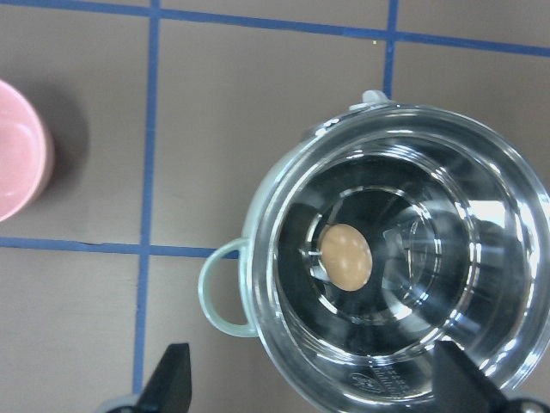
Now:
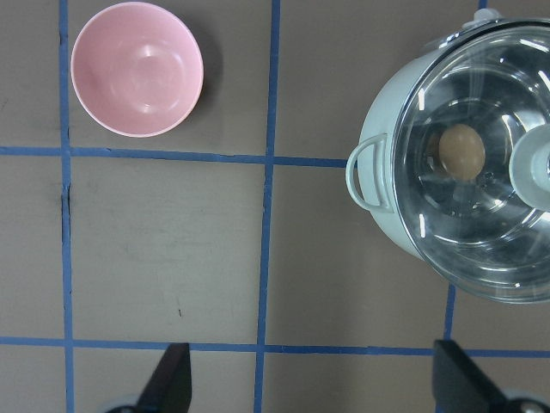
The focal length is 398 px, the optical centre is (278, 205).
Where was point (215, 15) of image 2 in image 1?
[81, 85]
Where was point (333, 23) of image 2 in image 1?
[217, 96]
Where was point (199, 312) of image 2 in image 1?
out of view
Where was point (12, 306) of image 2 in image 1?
out of view
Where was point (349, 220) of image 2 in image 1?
hidden
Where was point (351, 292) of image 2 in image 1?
[242, 408]
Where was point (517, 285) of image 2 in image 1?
out of view
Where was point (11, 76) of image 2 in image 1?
out of view
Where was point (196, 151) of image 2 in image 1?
[55, 238]
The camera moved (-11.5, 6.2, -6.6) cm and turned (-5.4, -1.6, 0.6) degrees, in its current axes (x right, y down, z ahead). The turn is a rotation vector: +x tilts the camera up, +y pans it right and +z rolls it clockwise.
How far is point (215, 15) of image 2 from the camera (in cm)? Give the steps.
Same point in image 1: (81, 85)
Lens distortion: small
Corrected for the turn = (81, 85) rotated by (5.4, 1.6, -0.6) degrees = (87, 47)
Parallax in x = 87 − 215 = -128 px
Pixels from centre = 87 − 278 = -191 px
Depth = (focal length × move right − pixels from centre × move ahead) ÷ parallax = (398 × (-11.5) − (-191) × (-6.6)) ÷ (-128) = (-4577 − 1260.6) ÷ (-128) = -5837.6 ÷ (-128) = 45.6 cm
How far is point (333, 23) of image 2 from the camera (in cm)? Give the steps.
Same point in image 1: (217, 96)
Lens distortion: small
Corrected for the turn = (217, 96) rotated by (5.4, 1.6, -0.6) degrees = (225, 56)
Parallax in x = 225 − 333 = -108 px
Pixels from centre = 225 − 278 = -53 px
Depth = (focal length × move right − pixels from centre × move ahead) ÷ parallax = (398 × (-11.5) − (-53) × (-6.6)) ÷ (-108) = (-4577 − 349.8) ÷ (-108) = -4926.8 ÷ (-108) = 45.6 cm
